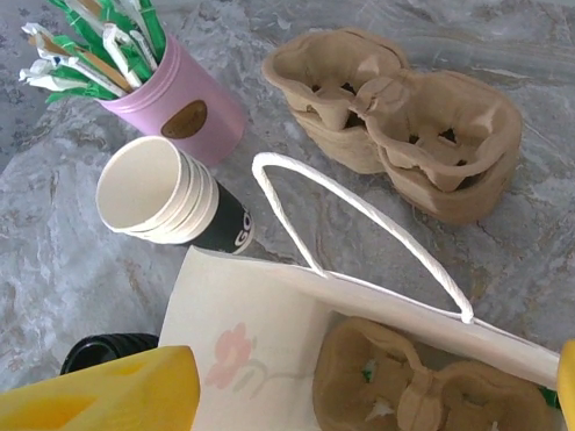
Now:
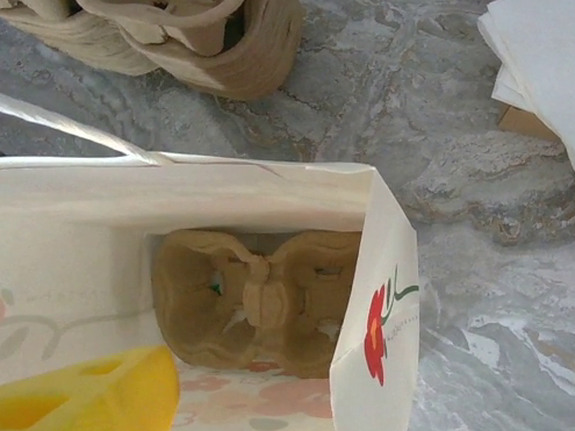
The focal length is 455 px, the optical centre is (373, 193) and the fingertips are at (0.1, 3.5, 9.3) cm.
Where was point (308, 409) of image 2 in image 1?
out of view
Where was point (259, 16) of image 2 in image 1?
[494, 171]
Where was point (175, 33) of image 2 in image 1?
[428, 170]
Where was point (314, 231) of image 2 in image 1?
[480, 363]
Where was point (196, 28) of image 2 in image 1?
[452, 176]
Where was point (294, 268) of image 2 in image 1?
[447, 388]
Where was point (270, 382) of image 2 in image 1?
out of view
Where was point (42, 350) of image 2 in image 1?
[253, 391]
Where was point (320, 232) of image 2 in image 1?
[485, 366]
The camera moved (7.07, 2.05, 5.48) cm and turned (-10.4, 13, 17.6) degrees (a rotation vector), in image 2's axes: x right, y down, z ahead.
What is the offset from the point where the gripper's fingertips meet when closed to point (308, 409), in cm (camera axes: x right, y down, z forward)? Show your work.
In image 1: out of view, so can't triangulate
Estimated depth ~ 25.2 cm
Right of the camera = (x - centre x) * depth / focal length = (308 - 373) * 25.2 / 455 = -3.6 cm
Down from the camera = (y - centre y) * depth / focal length = (409 - 193) * 25.2 / 455 = 12.0 cm
From the fingertips = (right, down, depth) - fingertips = (-3.6, 12.0, 25.2) - (0.1, 3.5, 9.3) = (-3.7, 8.5, 15.9) cm
Between the fingers? no
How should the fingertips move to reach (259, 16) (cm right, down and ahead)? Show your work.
In image 1: (494, 171)
Lens distortion: small
Without the rotation = (494, 171) rotated by (10.4, -13, -17.6) degrees = (367, 69)
Disparity in x = 367 - 259 = 108 px
Pixels from centre = 367 - 373 = -6 px
Depth = (focal length * move right - pixels from centre * move ahead) / disparity = (455 * 7.07 - (-6) * 5.48) / 108 = (3216.85 - (-32.88)) / 108 = 3249.73 / 108 = 30.1 cm
Right of the camera = (x - centre x) * depth / focal length = (259 - 373) * 30.1 / 455 = -7.5 cm
Down from the camera = (y - centre y) * depth / focal length = (16 - 193) * 30.1 / 455 = -11.7 cm
From the fingertips = (right, down, depth) - fingertips = (-7.5, -11.7, 30.1) - (0.1, 3.5, 9.3) = (-7.6, -15.2, 20.8) cm
Between the fingers? no
